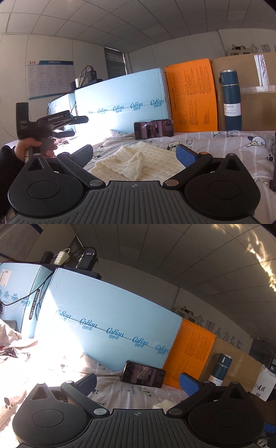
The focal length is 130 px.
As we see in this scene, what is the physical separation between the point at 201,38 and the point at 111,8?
9.302 feet

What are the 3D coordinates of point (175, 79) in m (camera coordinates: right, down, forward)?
(0.172, -0.145, 0.498)

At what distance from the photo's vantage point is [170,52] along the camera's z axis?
12.069 feet

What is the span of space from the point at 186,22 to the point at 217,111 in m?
3.286

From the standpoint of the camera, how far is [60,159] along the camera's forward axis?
7.7cm

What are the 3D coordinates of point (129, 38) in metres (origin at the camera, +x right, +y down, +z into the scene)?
(-0.148, -2.216, 3.266)

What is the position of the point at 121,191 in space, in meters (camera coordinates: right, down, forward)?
(-0.005, 0.033, 0.048)

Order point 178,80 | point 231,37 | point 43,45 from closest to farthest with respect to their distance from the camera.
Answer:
1. point 178,80
2. point 43,45
3. point 231,37

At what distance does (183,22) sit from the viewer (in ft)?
8.072

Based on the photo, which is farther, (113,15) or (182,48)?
(182,48)

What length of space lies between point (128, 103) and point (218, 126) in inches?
15.07

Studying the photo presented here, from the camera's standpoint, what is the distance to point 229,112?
12.75 inches

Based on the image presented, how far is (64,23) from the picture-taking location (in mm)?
1792

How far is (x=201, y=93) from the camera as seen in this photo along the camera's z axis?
0.439 meters

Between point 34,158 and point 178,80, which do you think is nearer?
point 34,158

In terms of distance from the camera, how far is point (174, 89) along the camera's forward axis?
1.673ft

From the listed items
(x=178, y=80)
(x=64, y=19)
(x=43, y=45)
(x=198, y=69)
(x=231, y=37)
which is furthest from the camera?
(x=231, y=37)

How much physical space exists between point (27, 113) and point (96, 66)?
342.7cm

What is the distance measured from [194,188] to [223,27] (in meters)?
4.363

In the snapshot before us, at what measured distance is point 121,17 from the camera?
2113 mm

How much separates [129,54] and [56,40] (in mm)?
2845

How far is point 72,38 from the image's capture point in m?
2.496

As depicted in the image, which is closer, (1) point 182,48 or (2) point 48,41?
(2) point 48,41
